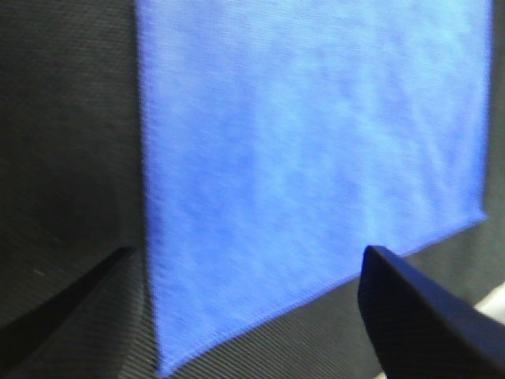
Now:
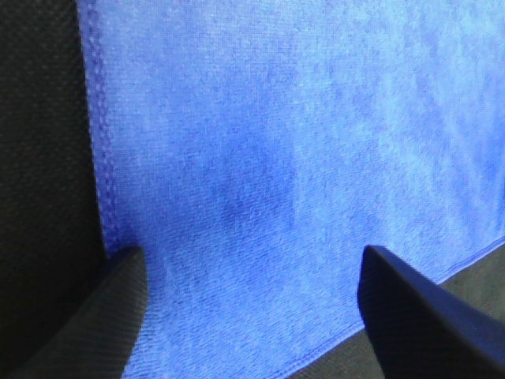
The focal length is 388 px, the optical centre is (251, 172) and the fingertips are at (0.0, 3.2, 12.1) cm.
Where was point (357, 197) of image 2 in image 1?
[342, 164]
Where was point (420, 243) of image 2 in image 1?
[393, 213]
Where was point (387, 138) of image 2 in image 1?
[365, 118]
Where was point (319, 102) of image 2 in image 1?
[311, 80]
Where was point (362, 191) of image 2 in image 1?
[346, 159]
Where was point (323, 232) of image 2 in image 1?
[313, 190]
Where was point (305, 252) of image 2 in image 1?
[299, 205]
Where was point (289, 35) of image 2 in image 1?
[287, 22]
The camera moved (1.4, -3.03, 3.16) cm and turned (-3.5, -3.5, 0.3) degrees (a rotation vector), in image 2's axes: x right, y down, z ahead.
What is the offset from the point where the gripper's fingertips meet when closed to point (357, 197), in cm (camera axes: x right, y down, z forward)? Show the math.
In image 1: (342, 164)
Lens distortion: small
With the camera's turn undone = (342, 164) rotated by (3.5, 3.5, -0.3) degrees = (368, 139)
Disparity in y = 139 − 197 = -58 px
Pixels from centre = 139 − 172 = -33 px
Depth = (focal length × move down − pixels from centre × move ahead) ÷ disparity = (388 × (-3.03) − (-33) × 3.16) ÷ (-58) = (-1175.64 − (-104.28)) ÷ (-58) = -1071.36 ÷ (-58) = 18.5 cm
Right of the camera = (x − centre x) × depth ÷ focal length = (357 − 251) × 18.5 ÷ 388 = 5.1 cm
Down from the camera = (y − centre y) × depth ÷ focal length = (197 − 172) × 18.5 ÷ 388 = 1.2 cm
Offset = (right, down, depth) − fingertips = (5.1, 1.2, 18.5) − (0.0, 3.2, 12.1) = (5.1, -2.0, 6.4) cm
Would the fingertips close on that exact spot? no
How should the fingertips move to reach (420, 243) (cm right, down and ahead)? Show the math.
In image 1: (393, 213)
Lens distortion: small
With the camera's turn undone = (393, 213) rotated by (3.5, 3.5, -0.3) degrees = (420, 189)
Disparity in y = 189 − 243 = -54 px
Pixels from centre = 189 − 172 = 17 px
Depth = (focal length × move down − pixels from centre × move ahead) ÷ disparity = (388 × (-3.03) − 17 × 3.16) ÷ (-54) = (-1175.64 − 53.72) ÷ (-54) = -1229.36 ÷ (-54) = 22.8 cm
Right of the camera = (x − centre x) × depth ÷ focal length = (420 − 251) × 22.8 ÷ 388 = 9.9 cm
Down from the camera = (y − centre y) × depth ÷ focal length = (243 − 172) × 22.8 ÷ 388 = 4.2 cm
Offset = (right, down, depth) − fingertips = (9.9, 4.2, 22.8) − (0.0, 3.2, 12.1) = (9.9, 1.0, 10.7) cm
Would the fingertips close on that exact spot? no
